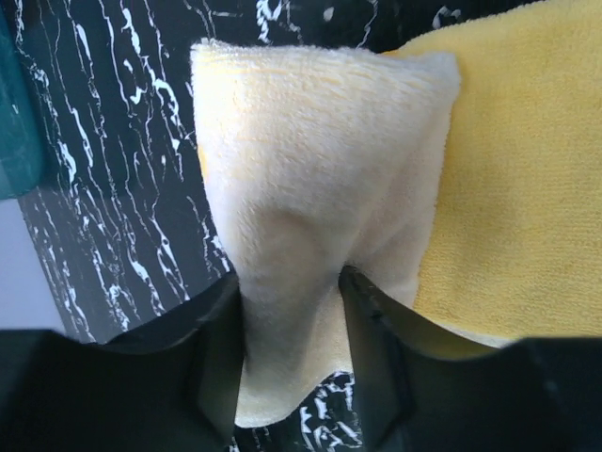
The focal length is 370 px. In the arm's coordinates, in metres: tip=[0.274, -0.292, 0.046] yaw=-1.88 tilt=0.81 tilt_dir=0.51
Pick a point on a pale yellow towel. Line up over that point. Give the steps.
Pale yellow towel: at (320, 189)
Where the gripper would land: (338, 253)
Offset right in the image ≈ 0.019 m, ignoring height (the point only appears left of the landing spot because of the viewpoint)
Offset up in the image ≈ 0.042 m
Image right, in the arm's axes = (cos(yaw), sin(yaw)) = (cos(-1.88), sin(-1.88)) = (-0.304, -0.953)
Image up, in the arm's axes = (-sin(yaw), cos(yaw)) = (0.953, -0.304)
Move = offset right × image right + offset up × image up = 0.019 × (-0.304, -0.953) + 0.042 × (0.953, -0.304) = (0.034, -0.031) m
Goal = tip + move = (0.274, -0.292) + (0.034, -0.031) = (0.308, -0.323) m
Length of the move = √(0.034² + (-0.031)²) = 0.046 m
Already lined up (within 0.02 m)? 0.046 ≥ 0.02, so no
